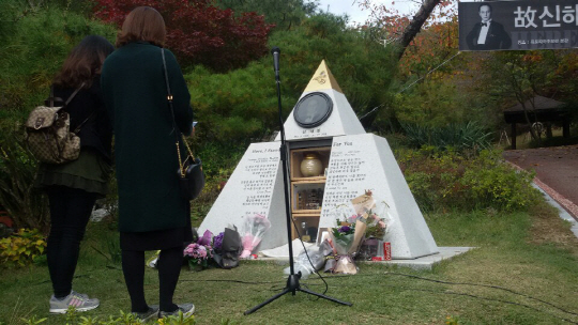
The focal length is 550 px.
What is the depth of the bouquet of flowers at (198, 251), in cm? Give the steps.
Edges: (195, 228), (195, 270)
True span across the line of sight ≈ 34.3 cm
Apparent span = 270 - 228 = 42 px
Depth = focal length · true span / apparent span = 550 · 34.3 / 42 = 449.2 cm
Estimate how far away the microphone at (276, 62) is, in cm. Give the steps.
Edges: (276, 47), (276, 81)
True span across the line of sight ≈ 20.2 cm
Apparent span = 81 - 47 = 34 px
Depth = focal length · true span / apparent span = 550 · 20.2 / 34 = 326.8 cm
